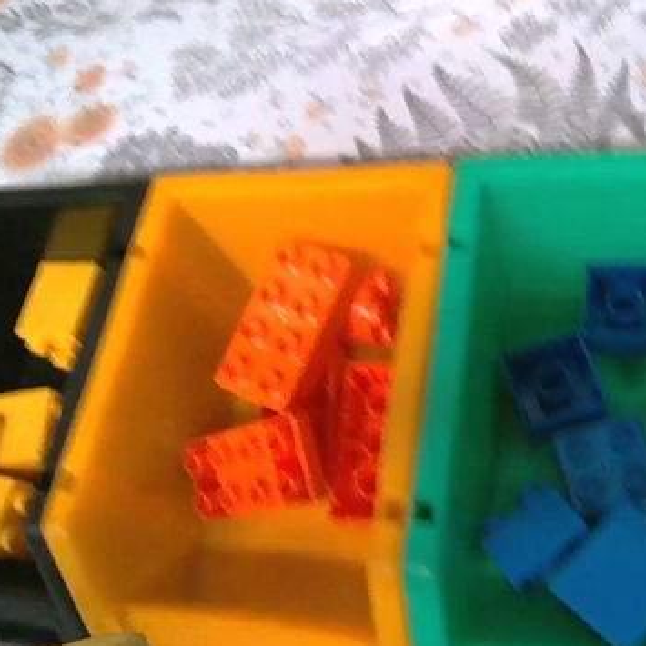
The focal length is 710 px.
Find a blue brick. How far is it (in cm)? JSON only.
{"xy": [557, 392], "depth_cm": 26.6}
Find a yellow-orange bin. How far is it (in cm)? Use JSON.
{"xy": [286, 597], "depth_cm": 27.9}
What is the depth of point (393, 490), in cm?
20.6
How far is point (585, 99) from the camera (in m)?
0.339
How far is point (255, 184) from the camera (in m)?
0.263
